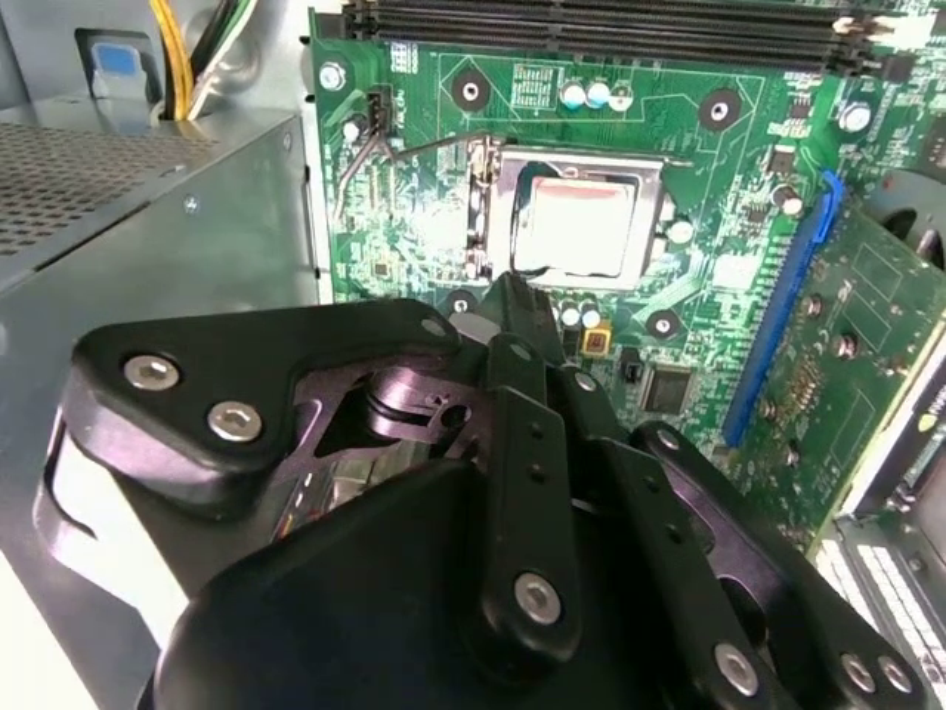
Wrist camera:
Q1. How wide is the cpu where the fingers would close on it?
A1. roughly 0.037 meters

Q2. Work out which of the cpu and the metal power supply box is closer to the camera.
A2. the metal power supply box

